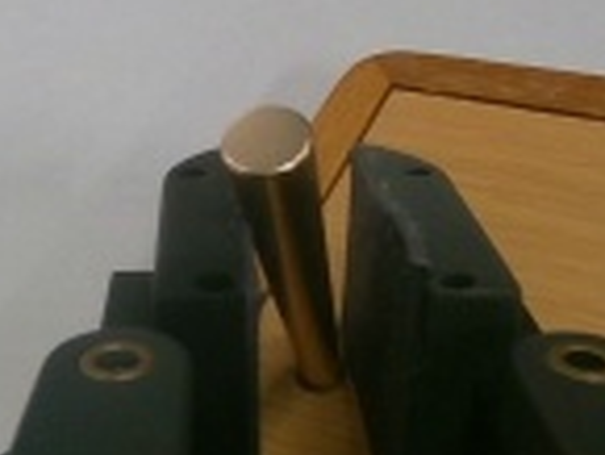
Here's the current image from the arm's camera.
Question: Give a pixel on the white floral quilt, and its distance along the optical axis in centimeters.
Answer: White floral quilt not found.

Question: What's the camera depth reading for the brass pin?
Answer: Approximately 9.5 centimetres.

